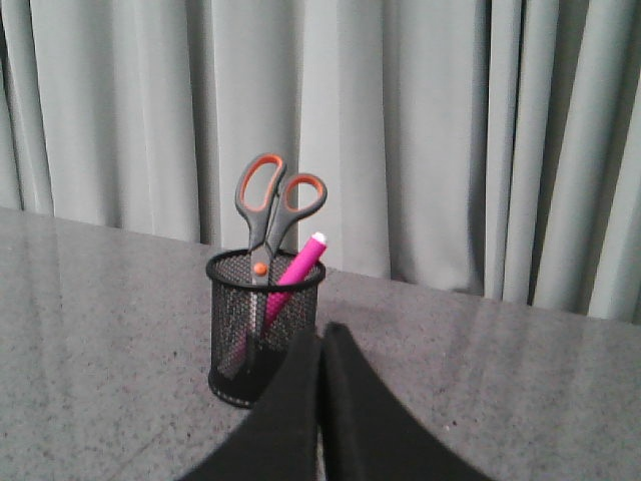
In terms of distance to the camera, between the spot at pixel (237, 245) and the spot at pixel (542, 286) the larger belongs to the spot at pixel (237, 245).
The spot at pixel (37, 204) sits 81.1 cm from the camera.
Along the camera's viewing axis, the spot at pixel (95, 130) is 74.8 cm out.
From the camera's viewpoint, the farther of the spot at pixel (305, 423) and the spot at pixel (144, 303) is the spot at pixel (144, 303).
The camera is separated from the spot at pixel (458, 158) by 57.6 cm.
